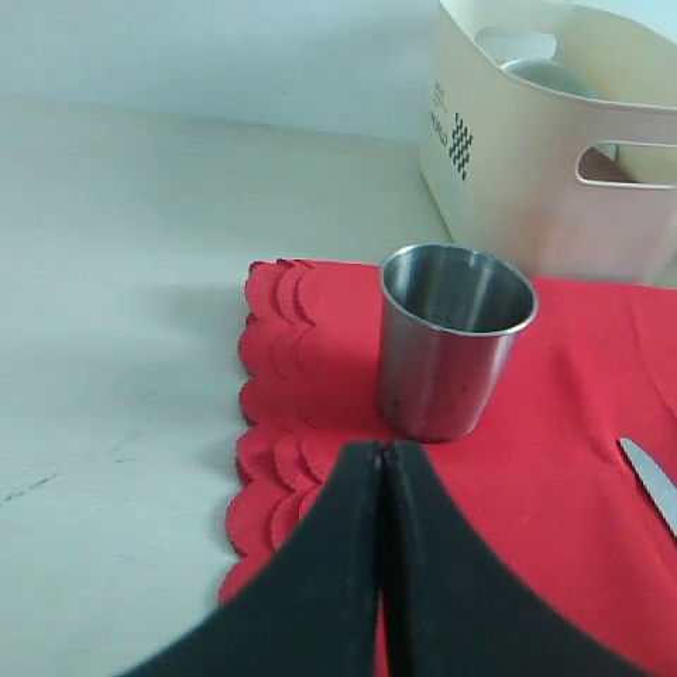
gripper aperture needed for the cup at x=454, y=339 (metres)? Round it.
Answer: ~0.06 metres
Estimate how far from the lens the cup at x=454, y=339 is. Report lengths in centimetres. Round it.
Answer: ~30 centimetres
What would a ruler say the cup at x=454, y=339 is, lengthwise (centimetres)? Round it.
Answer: ~10 centimetres
